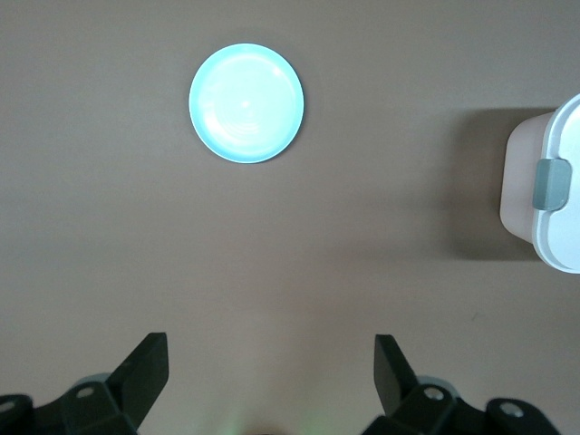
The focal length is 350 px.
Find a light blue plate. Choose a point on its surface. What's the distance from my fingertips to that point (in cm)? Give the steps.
Where the fingertips would meet: at (270, 354), depth ≈ 16.4 cm
Light blue plate: at (246, 97), depth ≈ 57.1 cm
Ahead = object depth − fingertip depth = 57.1 − 16.4 = 40.7 cm
Right of the fingertips ≈ -6.5 cm
Down from the fingertips ≈ -26.4 cm
Straight-line distance = √(ahead² + right² + down²) = √(40.7² + (-6.5)² + (-26.4)²) = 48.9 cm
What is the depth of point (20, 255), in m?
0.639
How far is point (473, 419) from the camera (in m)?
0.101
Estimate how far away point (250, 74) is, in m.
0.564
